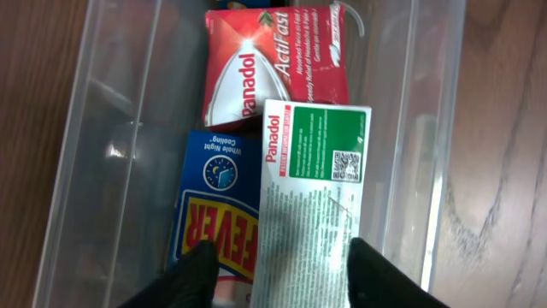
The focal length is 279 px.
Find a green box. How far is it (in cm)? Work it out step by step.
Location: (312, 197)
Opposite edges: (260, 204), (360, 210)
Apparent span = √((360 − 260)² + (210 − 204)²) = 100 px
True span ≈ 4.5 cm
Depth = focal length × true span ÷ apparent span = 279 × 4.5 ÷ 100 = 12.6 cm
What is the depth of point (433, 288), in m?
0.18
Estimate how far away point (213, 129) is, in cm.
16.3
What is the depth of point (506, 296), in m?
0.17
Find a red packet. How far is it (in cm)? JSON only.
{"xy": [266, 69], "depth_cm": 15.2}
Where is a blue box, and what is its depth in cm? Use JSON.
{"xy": [209, 213], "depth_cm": 16.1}
